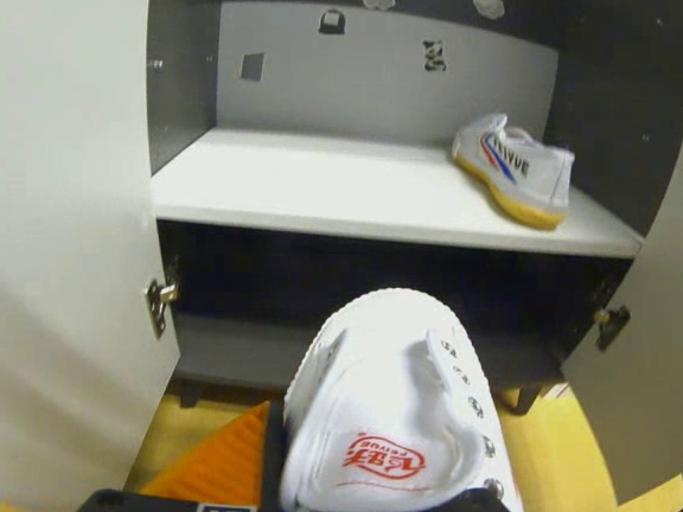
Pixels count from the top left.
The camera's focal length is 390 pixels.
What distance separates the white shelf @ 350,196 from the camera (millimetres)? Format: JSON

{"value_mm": 323}

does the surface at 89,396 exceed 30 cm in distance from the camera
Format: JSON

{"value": false}

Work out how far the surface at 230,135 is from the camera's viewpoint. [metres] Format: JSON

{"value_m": 0.453}

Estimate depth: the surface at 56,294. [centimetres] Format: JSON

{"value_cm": 15.6}

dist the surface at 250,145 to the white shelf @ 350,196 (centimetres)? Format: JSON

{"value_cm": 17.8}

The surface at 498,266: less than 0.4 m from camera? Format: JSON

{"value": false}

